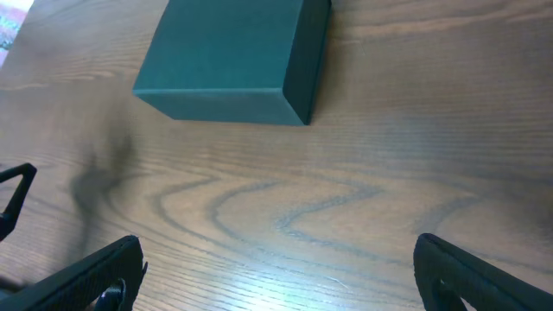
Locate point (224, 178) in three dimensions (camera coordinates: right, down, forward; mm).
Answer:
(-63, 31, 358)

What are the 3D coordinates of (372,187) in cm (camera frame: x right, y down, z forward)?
(10.0, 3.4, 28.2)

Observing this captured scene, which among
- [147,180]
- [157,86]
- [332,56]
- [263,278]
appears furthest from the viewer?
[147,180]

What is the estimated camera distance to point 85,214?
17.49 inches

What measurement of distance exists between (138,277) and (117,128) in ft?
1.48

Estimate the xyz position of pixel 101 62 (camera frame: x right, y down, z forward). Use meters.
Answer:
(-0.351, -0.187, 0.565)

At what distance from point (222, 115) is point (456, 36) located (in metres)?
0.28

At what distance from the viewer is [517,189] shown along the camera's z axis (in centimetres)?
23.5

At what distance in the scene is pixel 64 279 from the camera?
68mm

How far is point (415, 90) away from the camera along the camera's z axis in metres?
0.30

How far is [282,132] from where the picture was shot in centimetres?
34.4

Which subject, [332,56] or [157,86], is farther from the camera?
[332,56]

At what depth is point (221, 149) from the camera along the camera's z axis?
0.37 m

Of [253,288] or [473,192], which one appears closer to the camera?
[473,192]

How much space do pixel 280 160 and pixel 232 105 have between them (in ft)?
0.28

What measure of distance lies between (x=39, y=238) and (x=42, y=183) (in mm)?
105

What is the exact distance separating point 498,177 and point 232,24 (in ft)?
0.98

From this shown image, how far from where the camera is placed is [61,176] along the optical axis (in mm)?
501

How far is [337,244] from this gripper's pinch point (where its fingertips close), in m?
0.20

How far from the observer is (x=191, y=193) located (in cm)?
37.2

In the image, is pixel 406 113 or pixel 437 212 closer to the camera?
pixel 437 212

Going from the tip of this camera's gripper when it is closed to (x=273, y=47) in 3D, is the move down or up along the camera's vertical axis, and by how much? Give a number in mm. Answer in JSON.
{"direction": "up", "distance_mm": 139}

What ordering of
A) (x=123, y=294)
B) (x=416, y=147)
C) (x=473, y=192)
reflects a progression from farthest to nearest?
(x=416, y=147) → (x=473, y=192) → (x=123, y=294)

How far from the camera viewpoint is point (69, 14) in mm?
697

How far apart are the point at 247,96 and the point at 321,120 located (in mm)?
97

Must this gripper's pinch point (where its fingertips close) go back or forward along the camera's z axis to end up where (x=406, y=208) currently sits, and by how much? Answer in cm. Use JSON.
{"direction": "forward", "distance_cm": 17.0}

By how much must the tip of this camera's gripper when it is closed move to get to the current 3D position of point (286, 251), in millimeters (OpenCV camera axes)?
(13, 69, 203)
